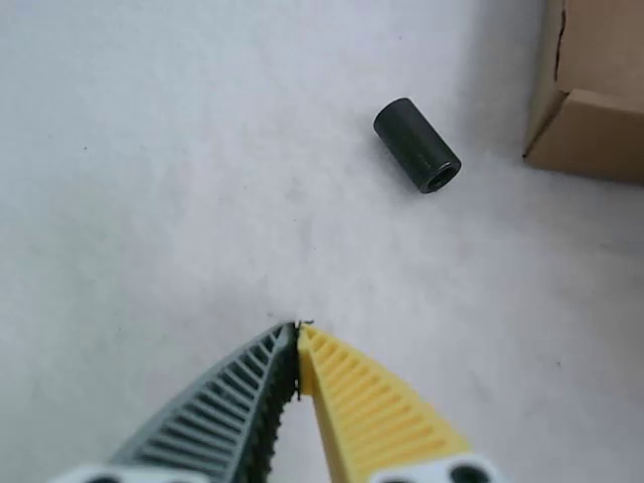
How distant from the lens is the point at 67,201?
0.193 metres

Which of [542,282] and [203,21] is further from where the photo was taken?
[203,21]

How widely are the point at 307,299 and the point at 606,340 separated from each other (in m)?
0.105

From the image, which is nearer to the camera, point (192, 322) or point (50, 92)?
point (192, 322)

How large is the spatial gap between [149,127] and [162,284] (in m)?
0.075

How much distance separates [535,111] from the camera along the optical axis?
0.571 ft

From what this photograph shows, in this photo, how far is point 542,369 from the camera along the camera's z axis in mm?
155

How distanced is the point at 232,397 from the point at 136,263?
10.1 centimetres

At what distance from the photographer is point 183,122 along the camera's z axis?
0.667 feet

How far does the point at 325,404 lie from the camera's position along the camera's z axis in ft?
0.332

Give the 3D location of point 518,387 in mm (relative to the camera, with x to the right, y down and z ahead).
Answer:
(66, 49, 154)

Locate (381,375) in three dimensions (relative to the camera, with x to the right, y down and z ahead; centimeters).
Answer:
(1.4, 3.2, 10.8)

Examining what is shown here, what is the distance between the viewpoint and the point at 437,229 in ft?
0.574

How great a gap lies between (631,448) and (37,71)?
292 mm

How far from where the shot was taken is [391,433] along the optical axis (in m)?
0.091

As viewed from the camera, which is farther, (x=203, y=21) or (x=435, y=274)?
(x=203, y=21)

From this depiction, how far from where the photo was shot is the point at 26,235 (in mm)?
188

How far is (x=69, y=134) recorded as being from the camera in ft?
0.676

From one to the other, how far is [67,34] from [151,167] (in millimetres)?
98

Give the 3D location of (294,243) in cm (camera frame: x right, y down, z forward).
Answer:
(-1.1, 0.0, 17.8)

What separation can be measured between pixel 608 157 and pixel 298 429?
0.143 meters
